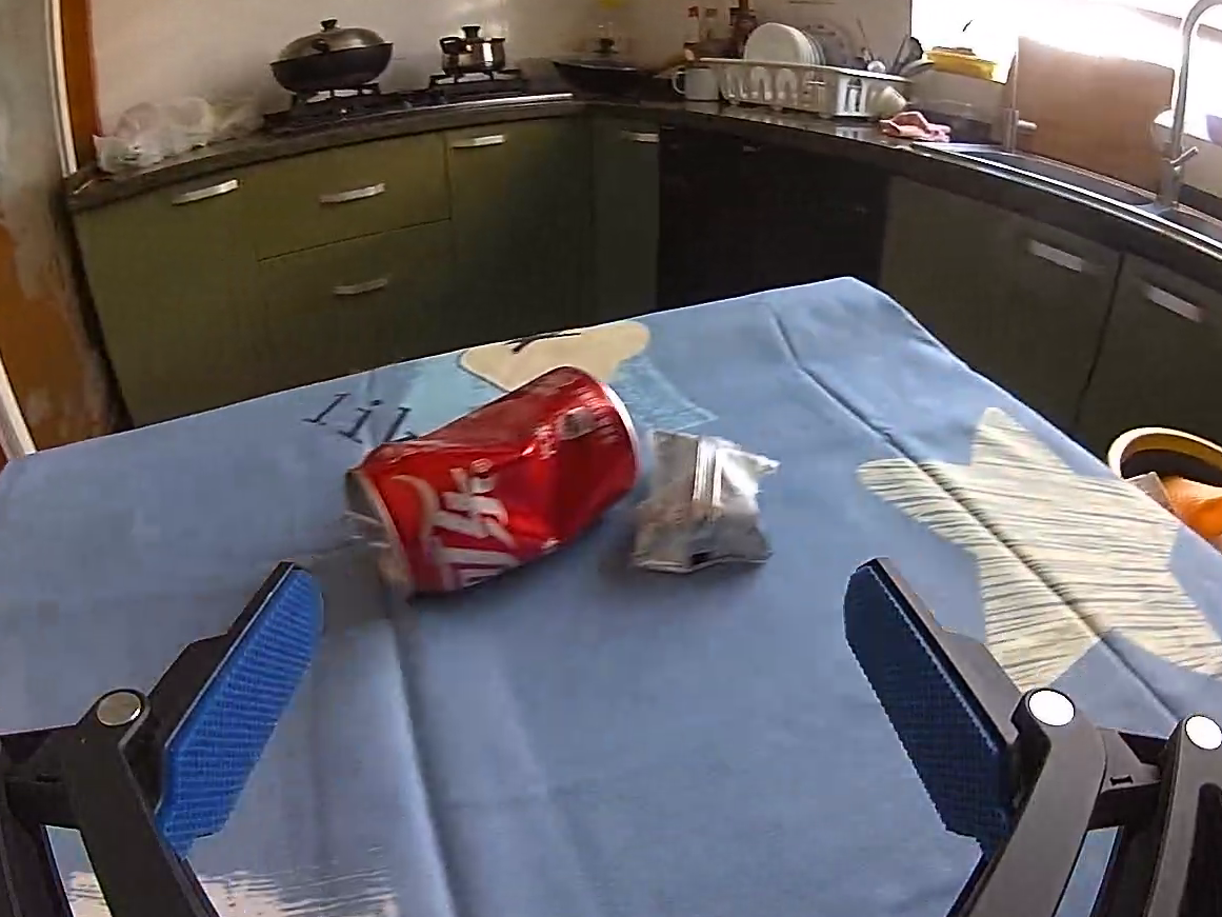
Is the crushed red cola can seen at x=495, y=495 narrow enough to fit between gripper fingers that open to 30 millimetres? Yes or no?

No

Which direction, right or left, gets the crumpled silver wrapper seen at x=699, y=505 over to the crushed red cola can seen at x=495, y=495?

Left

